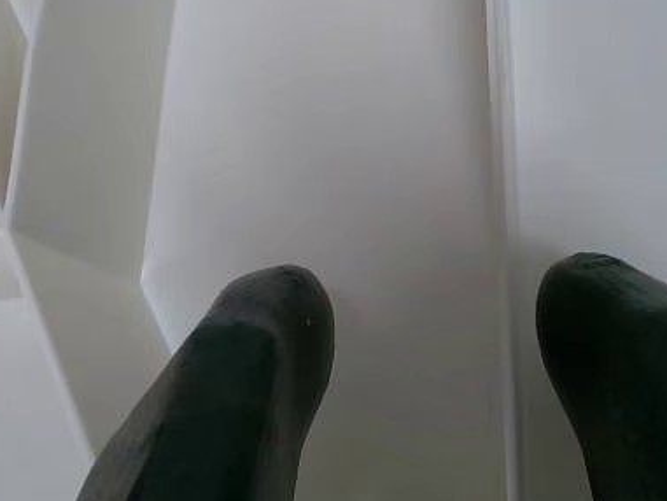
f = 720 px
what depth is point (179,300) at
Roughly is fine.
It's 14 centimetres away.
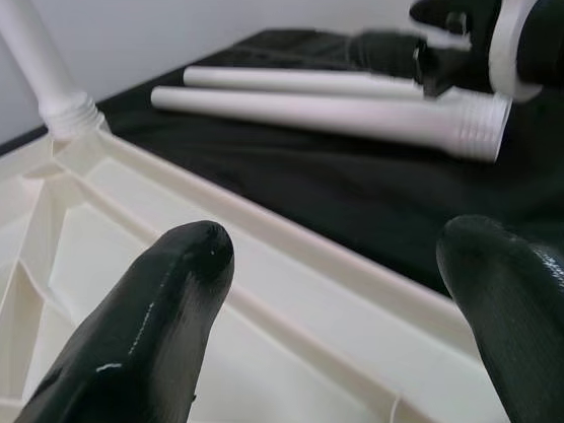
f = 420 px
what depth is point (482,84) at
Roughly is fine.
It's 25 centimetres away.
